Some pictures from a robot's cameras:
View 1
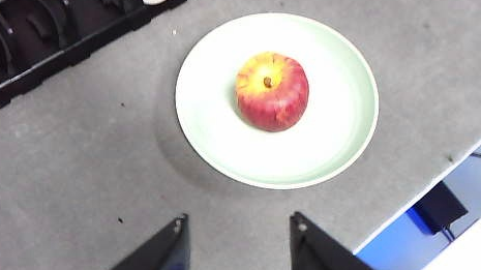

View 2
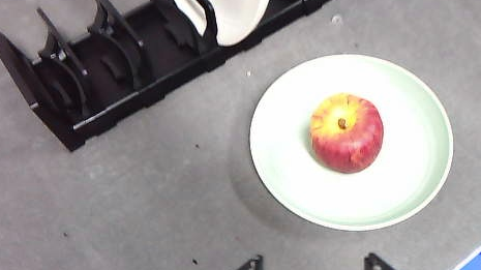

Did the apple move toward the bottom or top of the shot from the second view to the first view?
top
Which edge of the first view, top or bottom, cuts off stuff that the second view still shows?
top
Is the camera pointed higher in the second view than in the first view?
yes
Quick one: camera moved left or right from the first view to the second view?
left
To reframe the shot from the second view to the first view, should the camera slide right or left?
right
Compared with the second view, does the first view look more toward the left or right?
right
